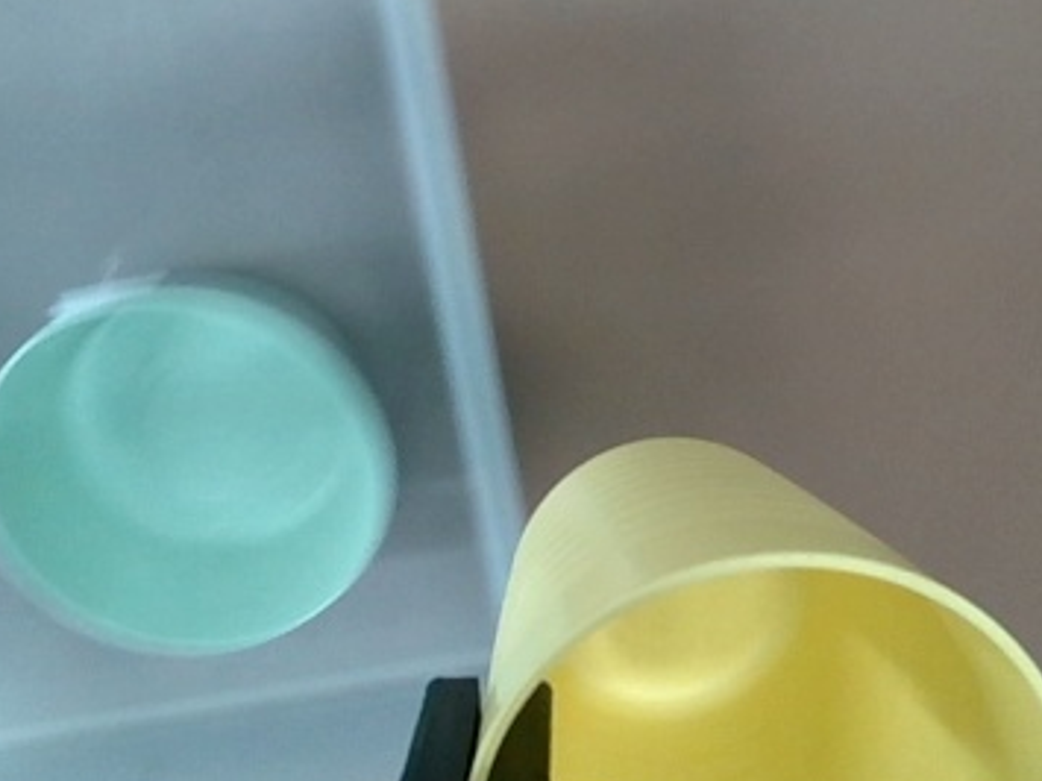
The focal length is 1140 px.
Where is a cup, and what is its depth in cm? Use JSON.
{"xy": [180, 450], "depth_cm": 39.2}
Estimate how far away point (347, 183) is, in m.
0.359
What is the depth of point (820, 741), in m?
0.202
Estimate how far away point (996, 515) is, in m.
0.426
